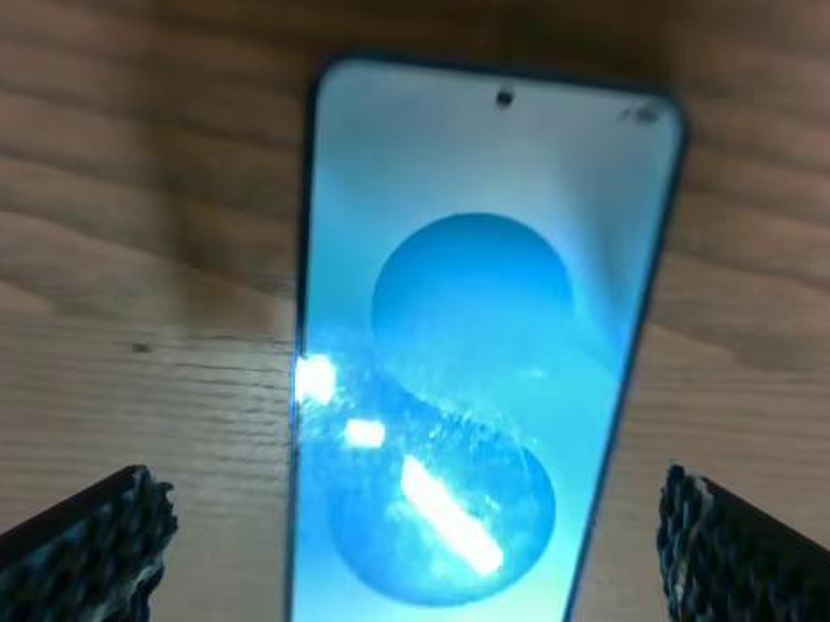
The arm brings its fingertips to the phone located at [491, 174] by translating the gripper 1.5 centimetres right, 4.5 centimetres up and 4.2 centimetres forward.
